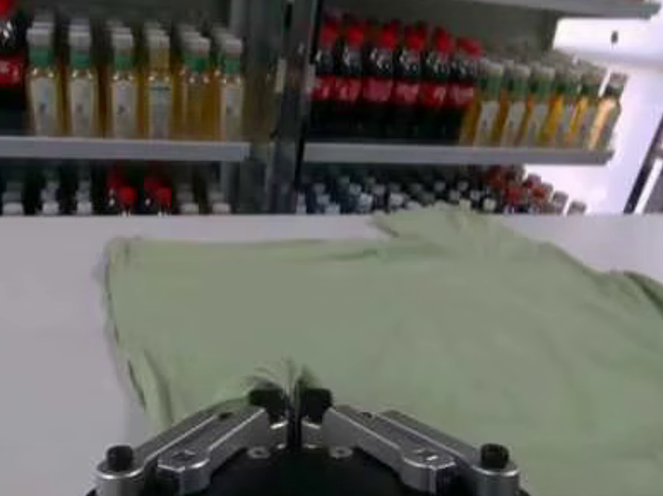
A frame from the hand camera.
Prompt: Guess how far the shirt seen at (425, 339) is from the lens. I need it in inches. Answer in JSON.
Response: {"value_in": 19.6}

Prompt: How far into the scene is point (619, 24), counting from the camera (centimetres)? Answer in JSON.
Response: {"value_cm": 191.5}

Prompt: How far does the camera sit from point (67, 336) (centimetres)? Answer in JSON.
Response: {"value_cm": 40.8}

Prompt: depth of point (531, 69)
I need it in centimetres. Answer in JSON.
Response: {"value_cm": 142.3}

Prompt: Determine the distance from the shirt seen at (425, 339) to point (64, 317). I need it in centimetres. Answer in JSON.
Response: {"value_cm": 30.2}

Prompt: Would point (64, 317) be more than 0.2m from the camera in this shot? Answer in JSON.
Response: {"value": true}

